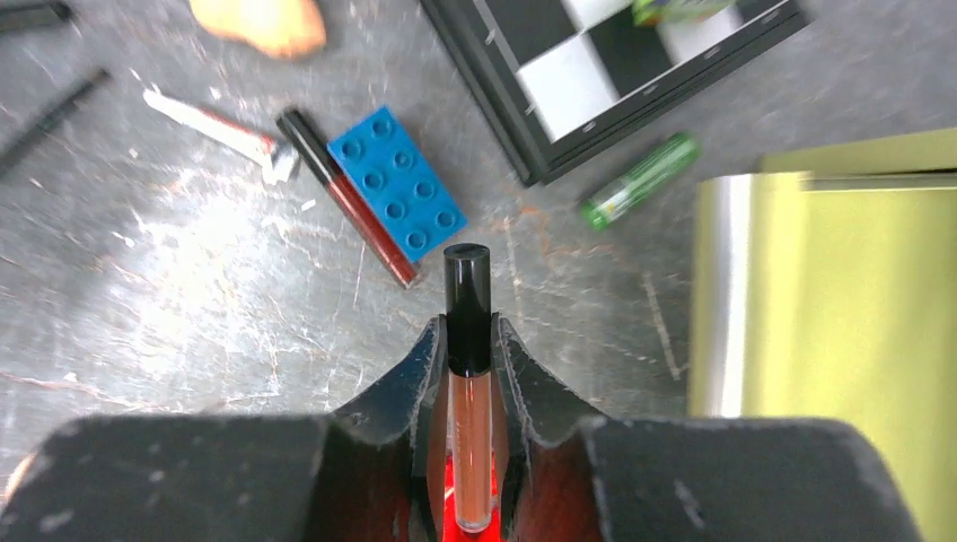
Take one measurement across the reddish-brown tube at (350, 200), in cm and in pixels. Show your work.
Actual size ≈ 10.4 cm
Edges: (284, 110), (412, 282)
Size in the image = √((412 − 284)² + (282 − 110)²) = 214 px
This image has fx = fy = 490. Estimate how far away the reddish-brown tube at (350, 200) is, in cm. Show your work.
Depth = focal length × actual size ÷ size in the image = 490 × 10.4 ÷ 214 = 23.8 cm
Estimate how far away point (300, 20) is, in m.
0.212
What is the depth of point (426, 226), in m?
0.221
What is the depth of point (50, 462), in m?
0.032
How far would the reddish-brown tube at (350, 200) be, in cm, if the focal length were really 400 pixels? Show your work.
Depth = focal length × actual size ÷ size in the image = 400 × 10.4 ÷ 214 = 19.4 cm
